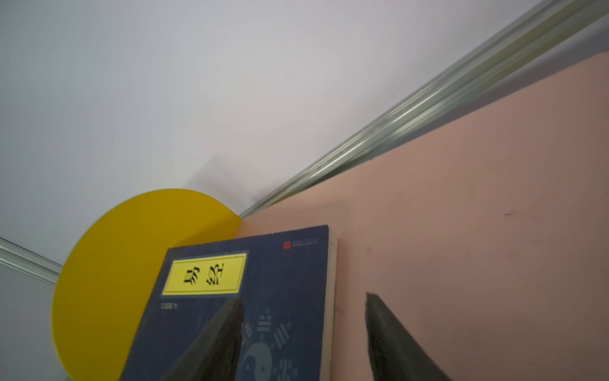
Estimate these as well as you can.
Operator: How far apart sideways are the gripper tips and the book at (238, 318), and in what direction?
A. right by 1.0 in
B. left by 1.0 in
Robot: B.
